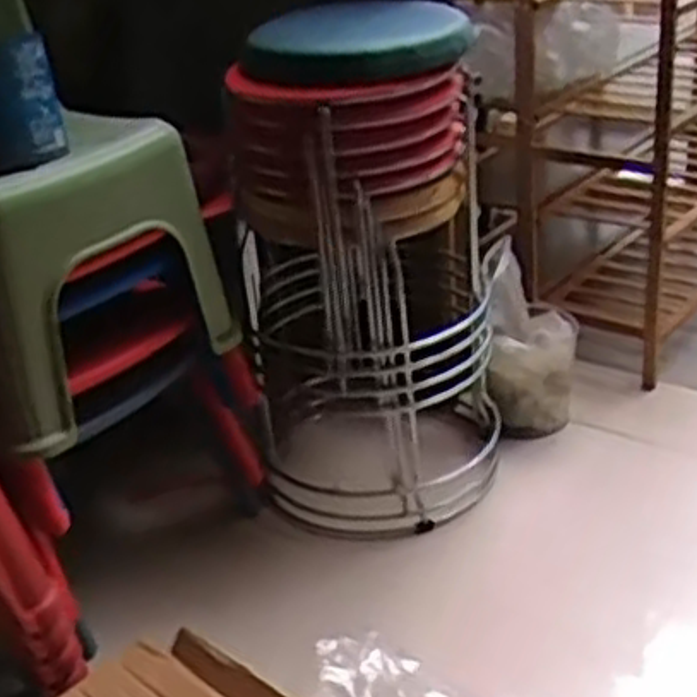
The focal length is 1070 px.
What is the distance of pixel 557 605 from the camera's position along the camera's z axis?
165.3cm

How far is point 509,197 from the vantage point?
182.8 cm

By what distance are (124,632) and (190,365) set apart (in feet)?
1.704

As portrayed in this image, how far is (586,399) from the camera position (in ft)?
5.917

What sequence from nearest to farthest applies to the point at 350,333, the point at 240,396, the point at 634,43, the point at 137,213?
the point at 137,213 → the point at 350,333 → the point at 240,396 → the point at 634,43

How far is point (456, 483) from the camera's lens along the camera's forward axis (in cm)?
156.4

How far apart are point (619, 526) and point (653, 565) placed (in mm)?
88

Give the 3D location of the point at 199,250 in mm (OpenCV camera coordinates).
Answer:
(-185, -120, 1325)

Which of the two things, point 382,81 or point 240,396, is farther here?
point 240,396

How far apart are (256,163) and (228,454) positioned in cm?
44.4

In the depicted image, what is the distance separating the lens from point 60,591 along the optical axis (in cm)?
123.4

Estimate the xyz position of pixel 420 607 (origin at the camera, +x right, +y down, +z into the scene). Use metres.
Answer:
(0.112, 0.401, 1.642)

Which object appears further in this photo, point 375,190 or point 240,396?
point 240,396

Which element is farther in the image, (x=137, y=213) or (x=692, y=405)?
(x=692, y=405)

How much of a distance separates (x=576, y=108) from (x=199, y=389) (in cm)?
85.4

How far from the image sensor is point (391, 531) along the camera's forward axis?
1.547 meters

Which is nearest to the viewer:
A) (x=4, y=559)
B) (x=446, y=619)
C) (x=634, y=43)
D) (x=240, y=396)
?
(x=4, y=559)

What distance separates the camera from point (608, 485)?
1604 mm

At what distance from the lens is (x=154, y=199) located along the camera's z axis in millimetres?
1243

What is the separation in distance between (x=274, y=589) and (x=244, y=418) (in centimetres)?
29.8

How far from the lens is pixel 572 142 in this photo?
1983 millimetres

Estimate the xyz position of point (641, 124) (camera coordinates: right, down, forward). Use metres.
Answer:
(0.530, -0.405, 1.973)

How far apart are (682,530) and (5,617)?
0.984 meters
